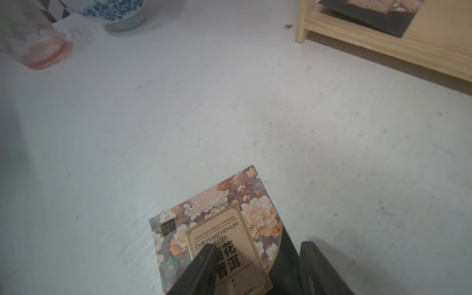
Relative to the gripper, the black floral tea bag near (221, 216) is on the left.
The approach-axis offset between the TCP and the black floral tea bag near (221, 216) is 2 cm.
